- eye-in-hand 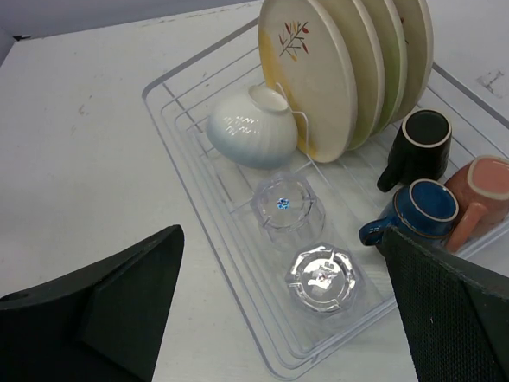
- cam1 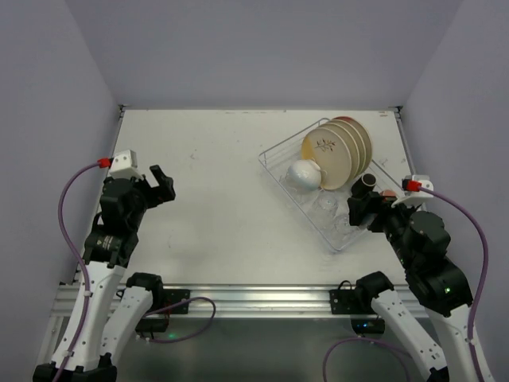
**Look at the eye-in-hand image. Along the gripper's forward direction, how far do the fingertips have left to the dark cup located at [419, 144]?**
~171 mm.

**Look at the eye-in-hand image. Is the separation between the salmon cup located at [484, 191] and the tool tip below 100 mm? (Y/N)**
N.

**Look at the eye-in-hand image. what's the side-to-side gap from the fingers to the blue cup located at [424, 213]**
133 mm to the right.

